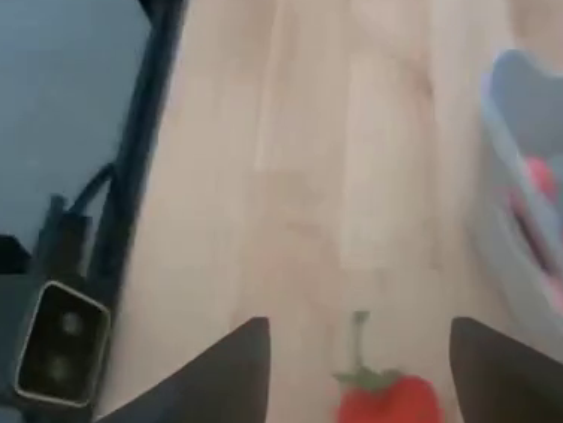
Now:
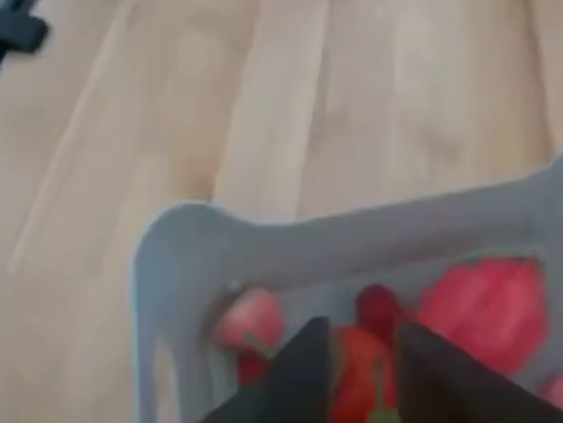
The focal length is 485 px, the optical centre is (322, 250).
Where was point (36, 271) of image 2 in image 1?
[284, 171]
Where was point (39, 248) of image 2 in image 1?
[280, 151]
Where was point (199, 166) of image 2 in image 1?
[410, 61]
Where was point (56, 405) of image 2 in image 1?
[341, 282]
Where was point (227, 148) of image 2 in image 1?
[433, 42]
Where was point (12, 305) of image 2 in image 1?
[272, 202]
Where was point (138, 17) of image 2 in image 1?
out of view
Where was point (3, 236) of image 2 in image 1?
[243, 145]
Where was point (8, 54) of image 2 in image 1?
out of view
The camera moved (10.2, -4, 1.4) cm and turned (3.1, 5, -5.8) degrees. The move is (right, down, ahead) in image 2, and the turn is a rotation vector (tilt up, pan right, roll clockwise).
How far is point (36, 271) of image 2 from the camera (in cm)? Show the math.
In image 1: (284, 171)
Lens distortion: small
Without the rotation = (284, 171) rotated by (-3.1, -5, 5.8) degrees = (248, 191)
Disparity in x = 248 - 36 = 212 px
Pixels from centre = 248 - 322 = -74 px
Depth = (focal length * move right - pixels from centre * move ahead) / disparity = (485 * 10.2 - (-74) * 1.4) / 212 = (4947 - (-103.6)) / 212 = 5050.6 / 212 = 23.8 cm
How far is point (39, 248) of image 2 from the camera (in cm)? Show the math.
In image 1: (280, 151)
Lens distortion: small
Without the rotation = (280, 151) rotated by (-3.1, -5, 5.8) degrees = (247, 171)
Disparity in x = 247 - 39 = 208 px
Pixels from centre = 247 - 322 = -75 px
Depth = (focal length * move right - pixels from centre * move ahead) / disparity = (485 * 10.2 - (-75) * 1.4) / 208 = (4947 - (-105)) / 208 = 5052 / 208 = 24.3 cm
